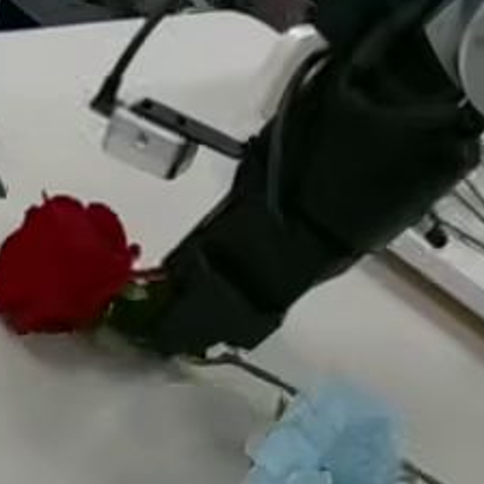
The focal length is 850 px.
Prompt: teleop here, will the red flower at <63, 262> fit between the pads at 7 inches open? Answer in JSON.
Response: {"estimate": true}

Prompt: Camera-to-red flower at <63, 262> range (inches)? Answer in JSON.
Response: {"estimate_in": 17.3}

